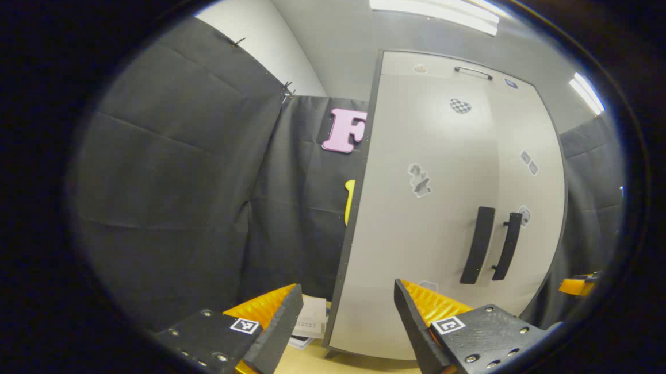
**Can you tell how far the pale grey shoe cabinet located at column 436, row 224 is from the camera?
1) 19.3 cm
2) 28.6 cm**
2)

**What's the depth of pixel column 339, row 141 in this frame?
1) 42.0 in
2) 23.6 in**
1)

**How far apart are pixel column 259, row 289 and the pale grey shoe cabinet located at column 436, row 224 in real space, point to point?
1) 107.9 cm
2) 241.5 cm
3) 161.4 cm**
1)

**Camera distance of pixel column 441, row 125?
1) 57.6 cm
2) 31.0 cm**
2)

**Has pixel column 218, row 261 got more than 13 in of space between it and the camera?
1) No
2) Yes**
2)

